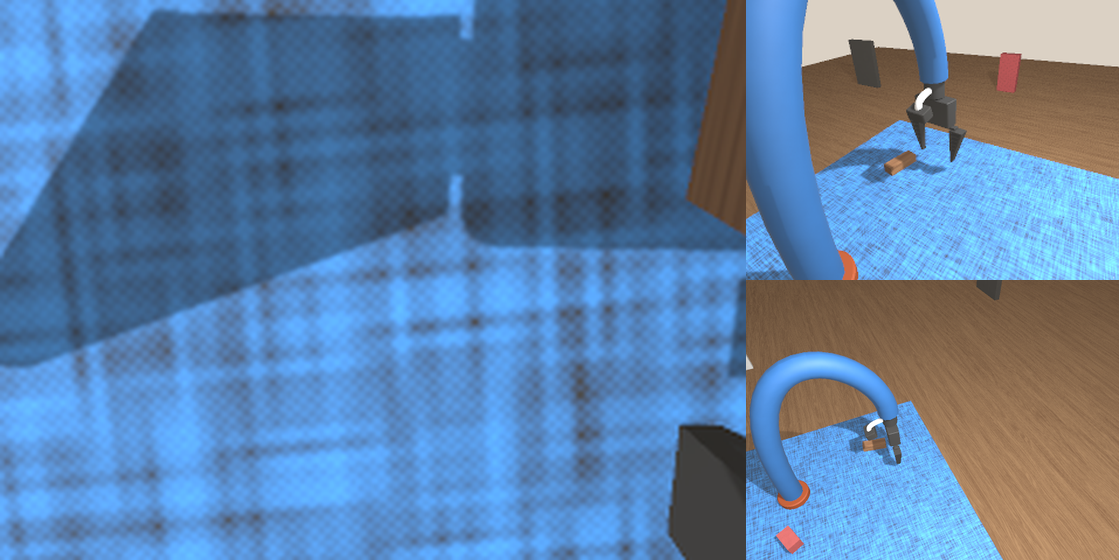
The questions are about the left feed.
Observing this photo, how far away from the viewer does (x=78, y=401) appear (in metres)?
0.162

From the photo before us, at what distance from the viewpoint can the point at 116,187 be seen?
0.155 m

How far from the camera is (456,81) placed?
157 mm

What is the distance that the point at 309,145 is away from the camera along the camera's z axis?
6.17 inches

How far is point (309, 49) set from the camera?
6.05 inches

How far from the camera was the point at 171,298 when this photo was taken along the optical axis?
160mm
